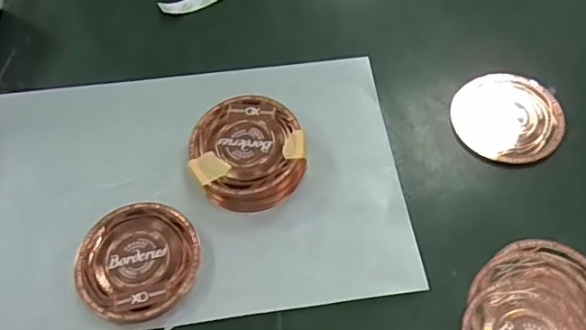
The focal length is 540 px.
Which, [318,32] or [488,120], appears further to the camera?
[318,32]

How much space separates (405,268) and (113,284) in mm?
143

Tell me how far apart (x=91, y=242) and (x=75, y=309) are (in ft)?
0.109

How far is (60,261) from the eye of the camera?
279 millimetres

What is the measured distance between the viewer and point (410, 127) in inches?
12.38

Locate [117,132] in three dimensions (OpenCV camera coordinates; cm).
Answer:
(-10.4, -1.9, 32.1)

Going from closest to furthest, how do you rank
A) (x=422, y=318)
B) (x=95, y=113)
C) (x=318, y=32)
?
(x=422, y=318) < (x=95, y=113) < (x=318, y=32)

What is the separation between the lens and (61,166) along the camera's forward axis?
310 mm

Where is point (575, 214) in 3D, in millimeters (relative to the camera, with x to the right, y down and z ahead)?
(149, 26, 286)

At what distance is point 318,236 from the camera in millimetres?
279

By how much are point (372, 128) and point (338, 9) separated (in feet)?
0.324

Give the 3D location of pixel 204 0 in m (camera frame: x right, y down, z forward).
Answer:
(-0.061, -0.112, 0.370)

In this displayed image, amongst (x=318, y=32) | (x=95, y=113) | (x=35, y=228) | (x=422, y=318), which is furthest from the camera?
(x=318, y=32)

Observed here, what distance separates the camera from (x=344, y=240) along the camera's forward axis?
0.278 m

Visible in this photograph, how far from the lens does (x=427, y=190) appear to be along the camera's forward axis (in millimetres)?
292

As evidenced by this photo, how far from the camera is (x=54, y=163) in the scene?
0.310 m

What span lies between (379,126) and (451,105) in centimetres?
4.6

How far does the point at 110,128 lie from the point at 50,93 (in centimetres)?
4.5

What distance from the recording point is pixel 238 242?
279mm

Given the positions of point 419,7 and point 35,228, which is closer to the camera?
point 35,228

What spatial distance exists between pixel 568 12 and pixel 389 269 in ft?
0.769

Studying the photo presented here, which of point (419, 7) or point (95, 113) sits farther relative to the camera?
point (419, 7)

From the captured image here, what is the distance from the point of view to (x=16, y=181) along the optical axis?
305mm
